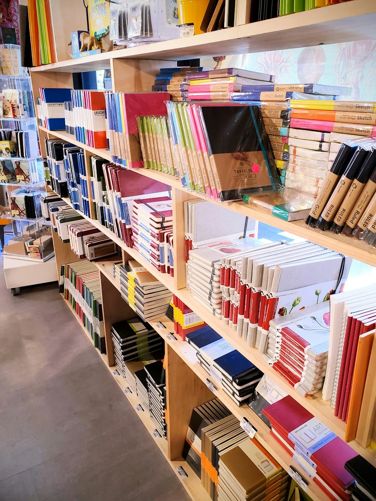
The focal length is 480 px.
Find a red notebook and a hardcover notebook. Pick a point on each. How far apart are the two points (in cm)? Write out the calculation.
Red notebook: pixel (321, 456), depth ~ 93.2 cm
Hardcover notebook: pixel (239, 150), depth ~ 94.5 cm
Offset in the image plane ~ 61.2 cm
Depth offset = 94.5 - 93.2 = 1.3 cm
Distance = sqrt(offset in the image plane**2 + depth offset**2) = sqrt(61.2**2 + 1.3**2) = 61.2 cm
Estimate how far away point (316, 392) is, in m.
0.893
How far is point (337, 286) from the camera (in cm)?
101.7
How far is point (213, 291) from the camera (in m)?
1.100
